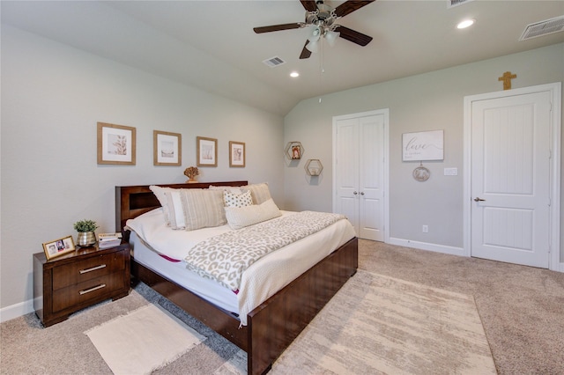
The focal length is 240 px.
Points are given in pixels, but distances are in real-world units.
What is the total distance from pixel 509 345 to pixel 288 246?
175cm

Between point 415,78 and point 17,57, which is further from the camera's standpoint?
point 415,78

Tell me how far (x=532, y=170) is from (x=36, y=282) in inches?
222

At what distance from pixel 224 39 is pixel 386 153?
10.0 feet

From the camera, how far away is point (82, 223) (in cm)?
231

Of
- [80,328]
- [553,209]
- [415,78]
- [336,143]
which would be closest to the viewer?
[80,328]

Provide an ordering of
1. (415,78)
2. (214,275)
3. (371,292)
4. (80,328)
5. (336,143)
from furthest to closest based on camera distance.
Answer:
1. (336,143)
2. (415,78)
3. (371,292)
4. (80,328)
5. (214,275)

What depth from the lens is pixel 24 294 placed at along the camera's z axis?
216cm

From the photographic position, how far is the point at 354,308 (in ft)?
7.27

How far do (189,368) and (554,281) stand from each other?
12.8 ft

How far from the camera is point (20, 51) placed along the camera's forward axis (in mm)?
2096

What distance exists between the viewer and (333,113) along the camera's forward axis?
4.66 metres

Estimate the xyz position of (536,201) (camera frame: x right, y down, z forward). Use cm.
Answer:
(332, 18, 310)

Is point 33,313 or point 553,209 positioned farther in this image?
point 553,209

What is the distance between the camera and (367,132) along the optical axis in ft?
14.1

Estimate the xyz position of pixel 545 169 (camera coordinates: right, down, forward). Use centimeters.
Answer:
(338, -23, 304)

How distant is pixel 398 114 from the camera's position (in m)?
4.00

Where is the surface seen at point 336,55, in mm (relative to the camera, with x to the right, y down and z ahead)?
(714, -1747, 3131)

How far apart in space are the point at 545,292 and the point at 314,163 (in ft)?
11.8

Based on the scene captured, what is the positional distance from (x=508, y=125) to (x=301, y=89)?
311 centimetres

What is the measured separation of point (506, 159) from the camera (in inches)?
128

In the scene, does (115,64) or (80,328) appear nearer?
(80,328)

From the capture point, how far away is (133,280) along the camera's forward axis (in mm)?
2748
